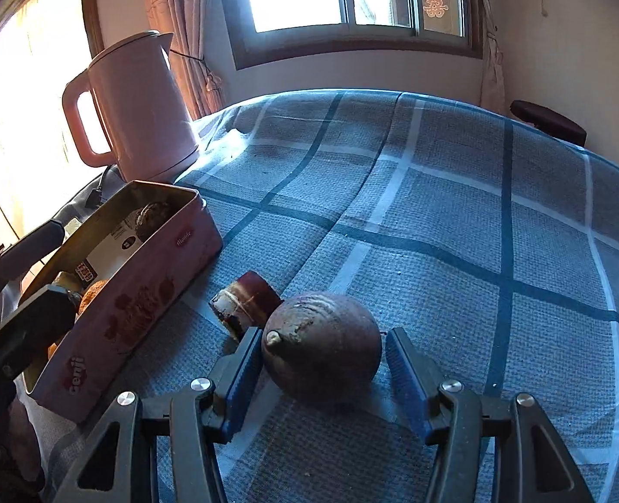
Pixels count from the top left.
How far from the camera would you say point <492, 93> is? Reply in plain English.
Depth: 142.4 cm.
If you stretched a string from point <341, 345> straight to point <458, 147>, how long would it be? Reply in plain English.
Estimated: 23.7 cm.
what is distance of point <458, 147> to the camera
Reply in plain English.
Its depth is about 22.1 cm.
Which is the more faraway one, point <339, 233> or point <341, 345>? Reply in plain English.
Point <339, 233> is further away.
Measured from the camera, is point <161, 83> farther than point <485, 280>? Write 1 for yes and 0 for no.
1
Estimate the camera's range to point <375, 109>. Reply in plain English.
26.8 cm.
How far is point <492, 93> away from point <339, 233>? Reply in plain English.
Looks like 222.0 cm.
